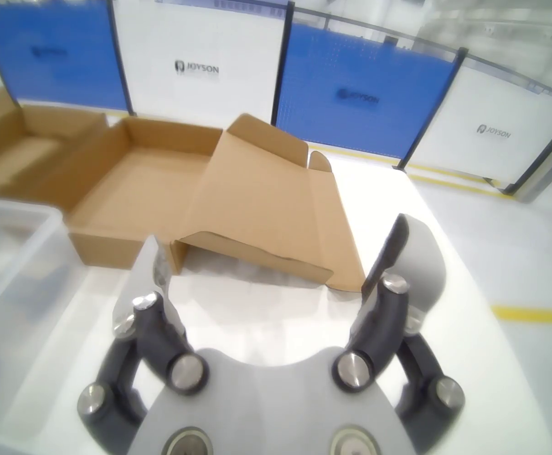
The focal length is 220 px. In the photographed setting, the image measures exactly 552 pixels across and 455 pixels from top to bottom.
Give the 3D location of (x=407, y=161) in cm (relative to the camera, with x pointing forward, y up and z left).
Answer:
(246.9, 75.9, -152.3)

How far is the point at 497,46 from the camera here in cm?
166.6

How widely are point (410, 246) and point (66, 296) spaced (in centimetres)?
34.4

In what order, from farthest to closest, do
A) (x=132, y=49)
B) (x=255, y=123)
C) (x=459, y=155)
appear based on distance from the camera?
(x=459, y=155), (x=132, y=49), (x=255, y=123)

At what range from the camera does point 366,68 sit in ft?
6.062

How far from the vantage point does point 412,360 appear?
0.076 m

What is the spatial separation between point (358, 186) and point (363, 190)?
17 millimetres

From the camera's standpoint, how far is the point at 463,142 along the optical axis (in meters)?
2.297

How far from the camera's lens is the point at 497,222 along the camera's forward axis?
6.857 ft

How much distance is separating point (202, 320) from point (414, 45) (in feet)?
8.397

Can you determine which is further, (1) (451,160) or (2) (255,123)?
(1) (451,160)

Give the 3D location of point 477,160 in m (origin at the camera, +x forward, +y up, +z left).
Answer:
(2.430, 0.795, -2.387)

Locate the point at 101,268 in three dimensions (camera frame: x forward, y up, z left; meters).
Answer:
(0.284, -0.054, 0.232)

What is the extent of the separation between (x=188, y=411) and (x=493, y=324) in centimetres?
44.6

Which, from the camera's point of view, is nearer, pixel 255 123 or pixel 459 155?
pixel 255 123

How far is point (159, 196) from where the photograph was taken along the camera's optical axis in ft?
1.271

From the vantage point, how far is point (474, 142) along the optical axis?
2277 mm

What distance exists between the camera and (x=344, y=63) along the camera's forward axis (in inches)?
72.05

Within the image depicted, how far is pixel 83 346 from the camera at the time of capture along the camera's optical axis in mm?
220

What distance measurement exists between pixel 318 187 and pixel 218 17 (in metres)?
2.106

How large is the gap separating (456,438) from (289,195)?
1.255 feet

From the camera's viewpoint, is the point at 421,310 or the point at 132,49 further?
the point at 132,49

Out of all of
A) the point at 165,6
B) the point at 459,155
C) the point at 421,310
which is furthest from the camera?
the point at 459,155
